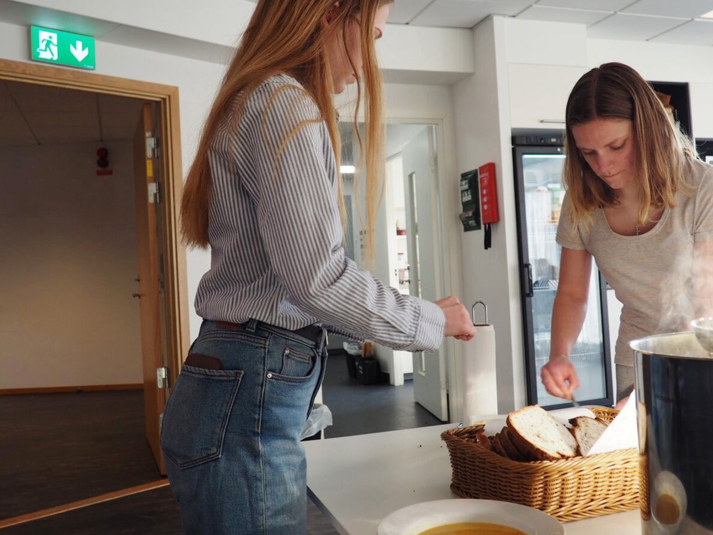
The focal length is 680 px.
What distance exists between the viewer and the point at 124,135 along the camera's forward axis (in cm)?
711

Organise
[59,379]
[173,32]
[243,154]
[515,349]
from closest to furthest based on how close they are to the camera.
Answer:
[243,154]
[173,32]
[515,349]
[59,379]

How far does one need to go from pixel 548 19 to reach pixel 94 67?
9.05ft

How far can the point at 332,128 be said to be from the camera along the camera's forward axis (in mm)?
957

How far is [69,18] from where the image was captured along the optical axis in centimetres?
325

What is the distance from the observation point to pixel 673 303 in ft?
4.63

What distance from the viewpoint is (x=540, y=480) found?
88cm

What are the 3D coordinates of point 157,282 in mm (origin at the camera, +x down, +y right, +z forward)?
(88, -1150, 3985)

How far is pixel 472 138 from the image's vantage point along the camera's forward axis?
459cm

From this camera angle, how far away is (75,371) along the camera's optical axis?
23.8 feet

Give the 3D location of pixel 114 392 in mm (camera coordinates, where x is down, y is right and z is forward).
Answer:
(1296, -2512, 7195)

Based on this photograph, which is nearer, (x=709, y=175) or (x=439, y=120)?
(x=709, y=175)

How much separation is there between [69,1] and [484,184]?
256 centimetres

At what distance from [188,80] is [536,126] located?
2140 mm

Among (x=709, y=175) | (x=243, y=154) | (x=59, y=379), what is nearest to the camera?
(x=243, y=154)

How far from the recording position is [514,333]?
4238 mm

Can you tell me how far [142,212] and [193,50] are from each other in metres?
1.28

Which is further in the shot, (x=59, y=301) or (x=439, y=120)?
(x=59, y=301)

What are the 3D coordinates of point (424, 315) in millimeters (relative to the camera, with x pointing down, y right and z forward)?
(64, 91, 905)

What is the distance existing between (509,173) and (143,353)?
2.64 meters

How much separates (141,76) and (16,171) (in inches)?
167

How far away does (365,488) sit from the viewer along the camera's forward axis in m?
1.08

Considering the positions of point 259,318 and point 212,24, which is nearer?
point 259,318
